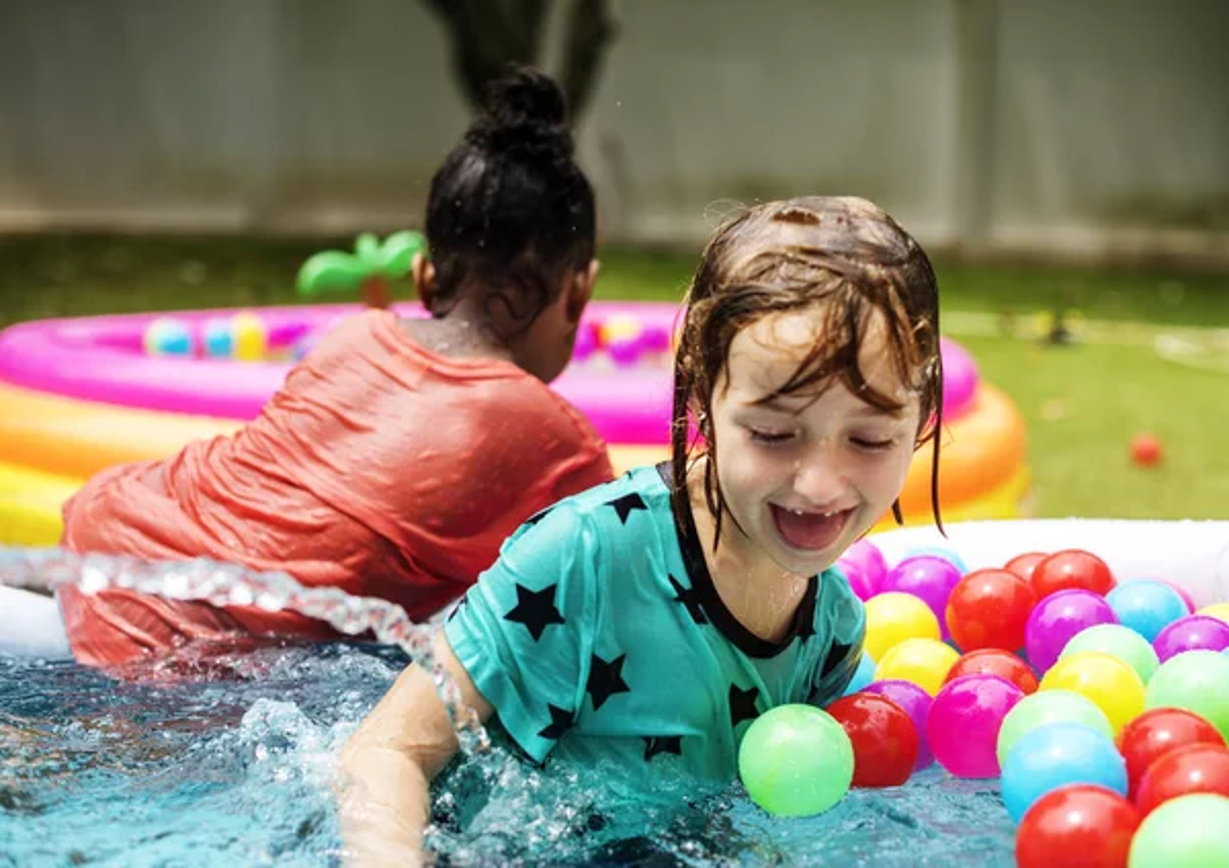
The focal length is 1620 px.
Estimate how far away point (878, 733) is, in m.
2.170
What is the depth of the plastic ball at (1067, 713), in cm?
214.6
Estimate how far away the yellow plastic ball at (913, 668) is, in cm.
260.0
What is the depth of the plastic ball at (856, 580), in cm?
303.1
